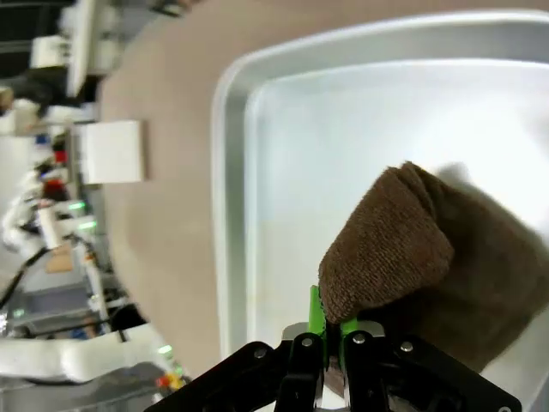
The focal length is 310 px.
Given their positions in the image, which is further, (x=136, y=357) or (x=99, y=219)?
(x=99, y=219)

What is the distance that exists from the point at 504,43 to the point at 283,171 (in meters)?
0.182

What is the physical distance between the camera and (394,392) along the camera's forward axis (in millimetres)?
89

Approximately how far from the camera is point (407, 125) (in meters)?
0.159

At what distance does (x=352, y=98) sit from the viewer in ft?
0.605

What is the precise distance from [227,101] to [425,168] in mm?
175

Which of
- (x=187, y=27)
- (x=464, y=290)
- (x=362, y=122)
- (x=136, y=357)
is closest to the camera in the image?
(x=464, y=290)

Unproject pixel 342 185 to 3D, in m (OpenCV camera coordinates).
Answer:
(0.048, -0.020, 0.202)

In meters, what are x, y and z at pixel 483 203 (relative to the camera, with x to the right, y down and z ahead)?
(0.108, -0.006, 0.132)

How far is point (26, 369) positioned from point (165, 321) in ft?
1.671

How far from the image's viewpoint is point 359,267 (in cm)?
11.1

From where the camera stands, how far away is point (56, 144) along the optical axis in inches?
70.19

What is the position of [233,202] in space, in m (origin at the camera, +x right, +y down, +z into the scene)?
(-0.033, -0.011, 0.284)

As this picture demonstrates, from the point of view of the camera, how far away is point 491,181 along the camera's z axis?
12.8 cm

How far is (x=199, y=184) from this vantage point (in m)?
0.357

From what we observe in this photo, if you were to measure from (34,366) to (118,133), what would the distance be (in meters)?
0.676

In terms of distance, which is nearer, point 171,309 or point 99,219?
point 171,309

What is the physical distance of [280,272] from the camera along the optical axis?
26.6 centimetres

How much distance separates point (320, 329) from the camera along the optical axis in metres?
0.109

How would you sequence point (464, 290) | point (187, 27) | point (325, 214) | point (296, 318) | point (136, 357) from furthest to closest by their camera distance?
point (136, 357) > point (187, 27) > point (296, 318) > point (325, 214) > point (464, 290)

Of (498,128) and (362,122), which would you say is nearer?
(498,128)

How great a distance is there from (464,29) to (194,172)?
12.34 inches

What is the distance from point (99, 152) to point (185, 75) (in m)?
0.238
